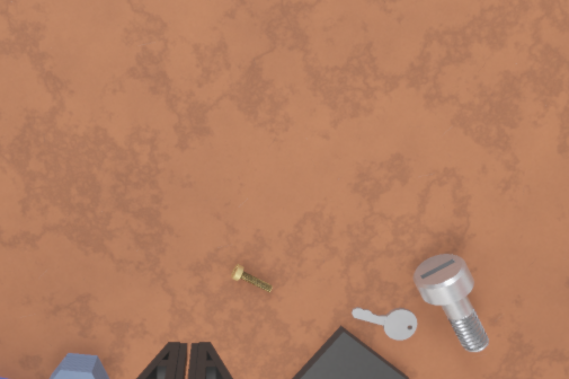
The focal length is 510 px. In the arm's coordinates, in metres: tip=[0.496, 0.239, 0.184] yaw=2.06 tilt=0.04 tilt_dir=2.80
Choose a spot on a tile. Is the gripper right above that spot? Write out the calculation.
Tile: pixel (346, 375)
Going straight down, the gripper lands at: (204, 164)
Offset right in the picture ≈ 0.108 m
Offset up in the picture ≈ -0.163 m
Picture right, in the arm's axes = (cos(yaw), sin(yaw)) = (cos(2.06), sin(2.06)) = (-0.470, 0.883)
Picture up, in the arm's axes = (-sin(yaw), cos(yaw)) = (-0.883, -0.470)
Move = offset right × picture right + offset up × picture up = 0.108 × (-0.470, 0.883) + (-0.163) × (-0.883, -0.470) = (0.093, 0.172) m
New position = tip + move = (0.496, 0.239) + (0.093, 0.172) = (0.589, 0.411) m
Distance to move = √(0.093² + 0.172²) = 0.196 m
Lined up (within 0.02 m)? 0.196 ≥ 0.02, so no
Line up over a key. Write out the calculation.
Key: pixel (390, 322)
Going straight down, the gripper lands at: (204, 164)
Offset right in the picture ≈ 0.141 m
Offset up in the picture ≈ -0.123 m
Picture right, in the arm's axes = (cos(yaw), sin(yaw)) = (cos(2.06), sin(2.06)) = (-0.470, 0.883)
Picture up, in the arm's axes = (-sin(yaw), cos(yaw)) = (-0.883, -0.470)
Move = offset right × picture right + offset up × picture up = 0.141 × (-0.470, 0.883) + (-0.123) × (-0.883, -0.470) = (0.042, 0.182) m
New position = tip + move = (0.496, 0.239) + (0.042, 0.182) = (0.538, 0.421) m
Distance to move = √(0.042² + 0.182²) = 0.187 m
Already lined up (within 0.02 m)? 0.187 ≥ 0.02, so no
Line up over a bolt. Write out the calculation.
Bolt: pixel (249, 279)
Going straight down, the gripper lands at: (204, 164)
Offset right in the picture ≈ 0.033 m
Offset up in the picture ≈ -0.085 m
Picture right, in the arm's axes = (cos(yaw), sin(yaw)) = (cos(2.06), sin(2.06)) = (-0.470, 0.883)
Picture up, in the arm's axes = (-sin(yaw), cos(yaw)) = (-0.883, -0.470)
Move = offset right × picture right + offset up × picture up = 0.033 × (-0.470, 0.883) + (-0.085) × (-0.883, -0.470) = (0.060, 0.069) m
New position = tip + move = (0.496, 0.239) + (0.060, 0.069) = (0.556, 0.308) m
Distance to move = √(0.060² + 0.069²) = 0.091 m
Already lined up (within 0.02 m)? 0.091 ≥ 0.02, so no
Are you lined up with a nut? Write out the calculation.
Nut: pixel (81, 371)
Going straight down, the gripper lands at: (204, 164)
Offset right in the picture ≈ -0.088 m
Offset up in the picture ≈ -0.148 m
Picture right, in the arm's axes = (cos(yaw), sin(yaw)) = (cos(2.06), sin(2.06)) = (-0.470, 0.883)
Picture up, in the arm's axes = (-sin(yaw), cos(yaw)) = (-0.883, -0.470)
Move = offset right × picture right + offset up × picture up = -0.088 × (-0.470, 0.883) + (-0.148) × (-0.883, -0.470) = (0.172, -0.008) m
New position = tip + move = (0.496, 0.239) + (0.172, -0.008) = (0.668, 0.231) m
Distance to move = √(0.172² + (-0.008)²) = 0.172 m
Lined up (within 0.02 m)? 0.172 ≥ 0.02, so no
